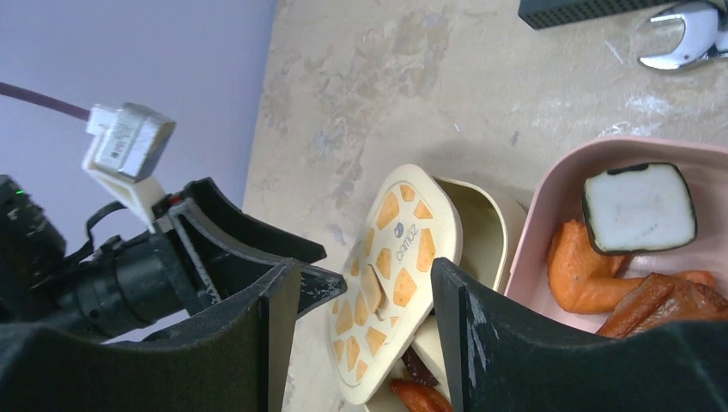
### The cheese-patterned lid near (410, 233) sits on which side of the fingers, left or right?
Right

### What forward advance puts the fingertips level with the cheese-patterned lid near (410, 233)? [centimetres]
7.4 centimetres

